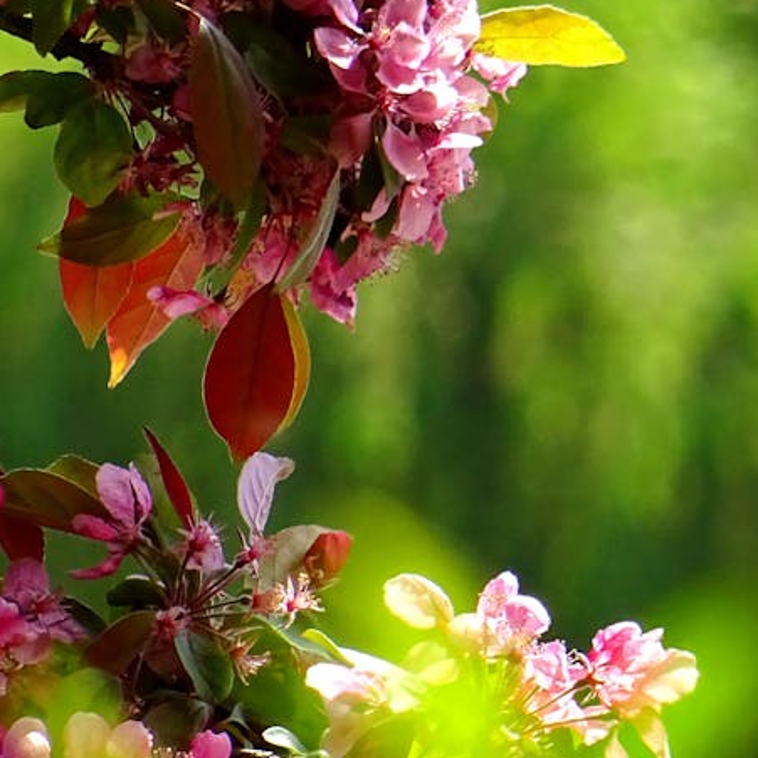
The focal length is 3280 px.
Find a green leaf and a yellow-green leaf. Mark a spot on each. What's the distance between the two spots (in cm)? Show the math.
Green leaf: pixel (224, 115), depth ≈ 91.8 cm
Yellow-green leaf: pixel (547, 39), depth ≈ 104.5 cm
Difference across the image ≈ 8.7 cm
Depth difference = 104.5 - 91.8 = 12.7 cm
Total distance = √(difference across the image² + depth difference²) = √(8.7² + 12.7²) = 15.4 cm
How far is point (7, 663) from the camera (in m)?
0.992
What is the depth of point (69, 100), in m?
0.958
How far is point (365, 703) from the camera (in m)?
0.967
